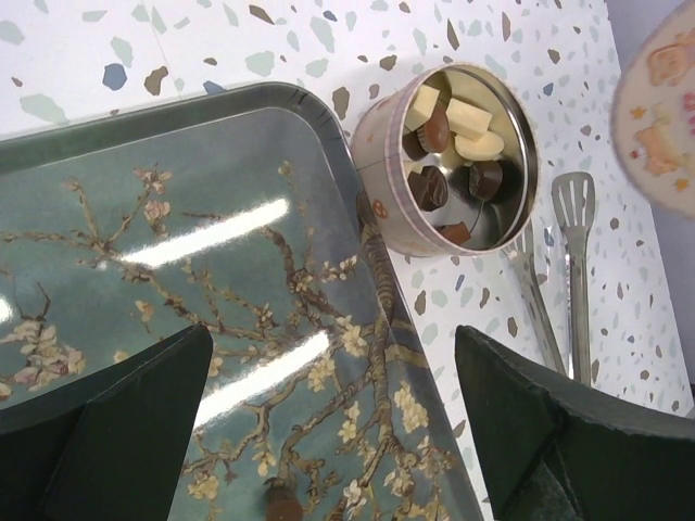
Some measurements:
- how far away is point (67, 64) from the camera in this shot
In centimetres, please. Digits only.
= 23.1
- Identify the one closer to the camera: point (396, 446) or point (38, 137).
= point (38, 137)
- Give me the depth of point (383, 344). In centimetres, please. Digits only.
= 32.5
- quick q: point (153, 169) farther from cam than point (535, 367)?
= Yes.
